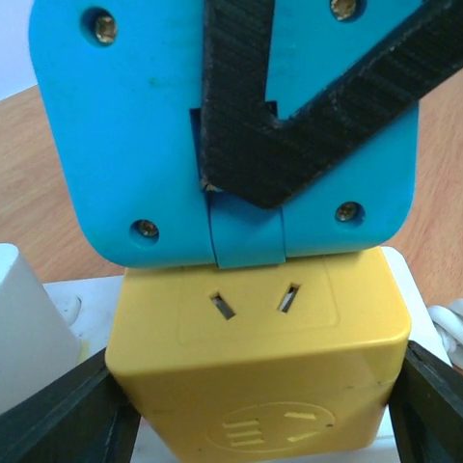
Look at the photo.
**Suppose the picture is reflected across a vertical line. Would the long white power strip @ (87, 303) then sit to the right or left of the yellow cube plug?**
Right

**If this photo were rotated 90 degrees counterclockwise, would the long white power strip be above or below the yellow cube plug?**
Below

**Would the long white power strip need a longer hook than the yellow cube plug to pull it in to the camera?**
Yes

